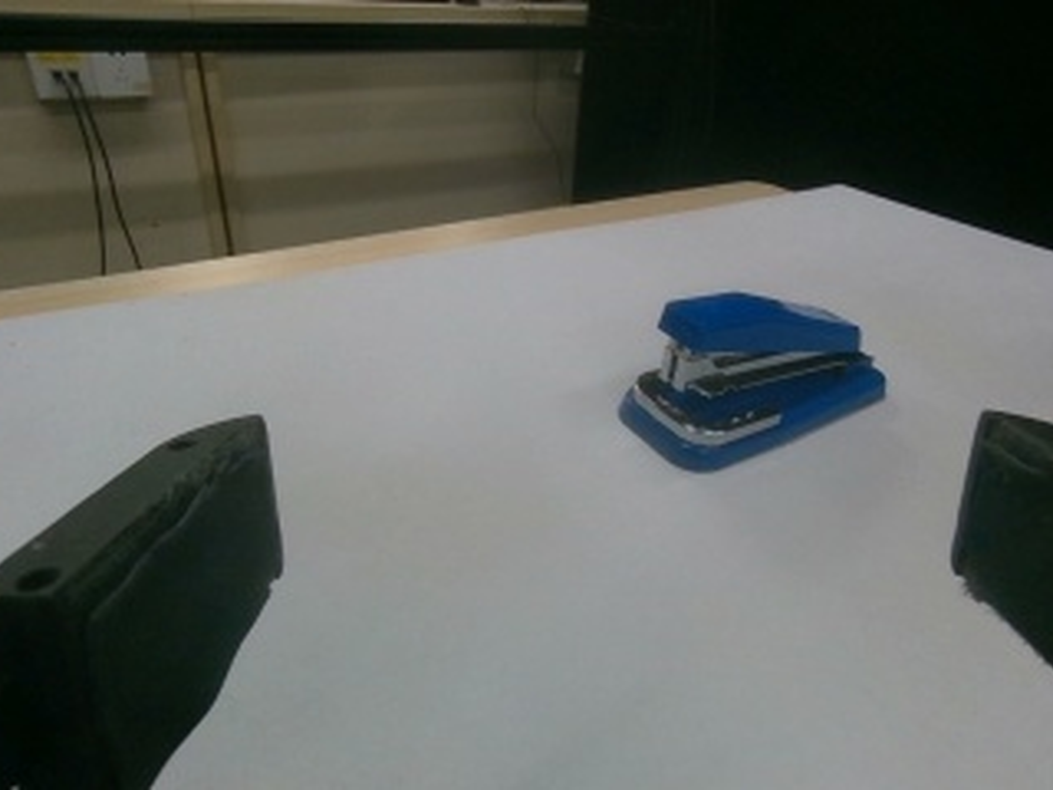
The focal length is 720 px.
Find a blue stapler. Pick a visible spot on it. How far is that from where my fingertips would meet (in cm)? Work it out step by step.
Where the fingertips would meet: at (604, 442), depth: about 11.4 cm
Blue stapler: at (768, 370), depth: about 31.4 cm
Forward = object depth - fingertip depth = 31.4 - 11.4 = 20.0 cm
Right of the fingertips: about 8.9 cm
Down from the fingertips: about -1.9 cm
Straight-line distance = sqrt(forward^2 + right^2 + down^2) = sqrt(20.0^2 + 8.9^2 + (-1.9)^2) = 22.0 cm
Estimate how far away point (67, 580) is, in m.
0.053
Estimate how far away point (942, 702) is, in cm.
20.6
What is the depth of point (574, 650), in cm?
21.4
